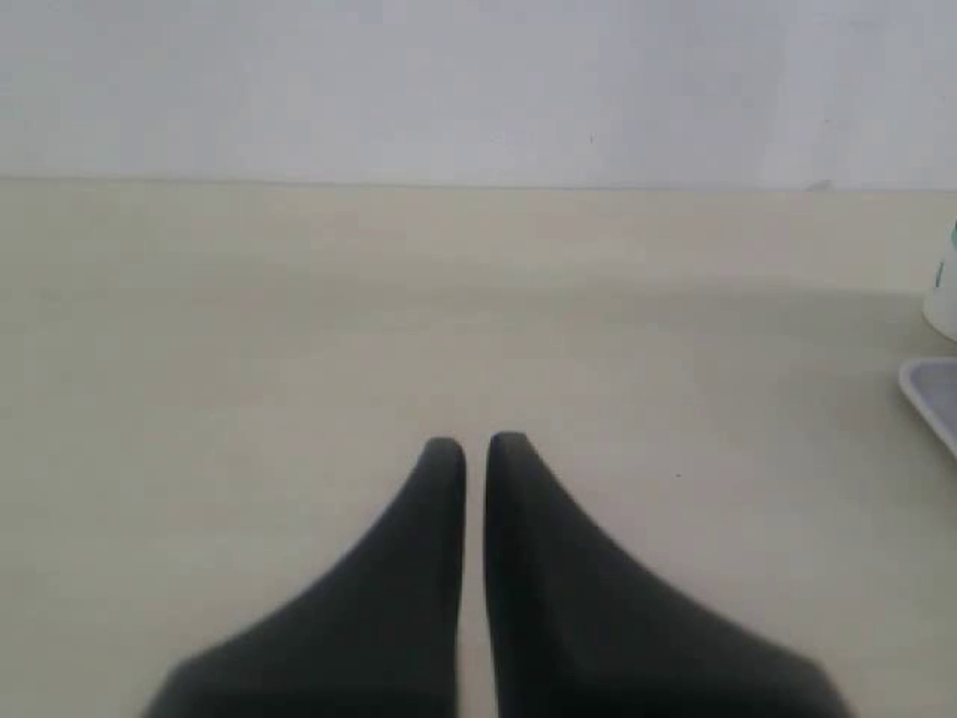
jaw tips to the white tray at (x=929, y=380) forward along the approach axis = 11.4 inches
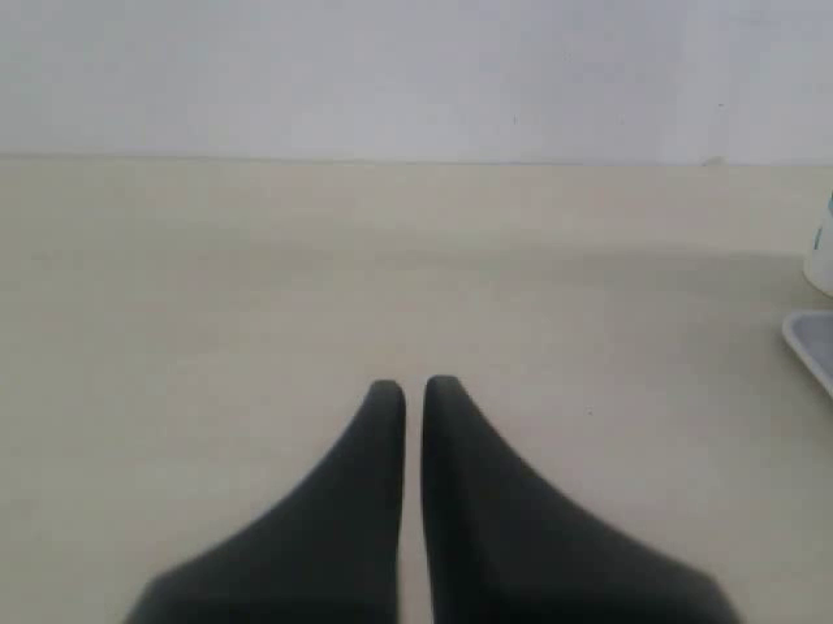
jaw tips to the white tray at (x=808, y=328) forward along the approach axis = 11.4 inches
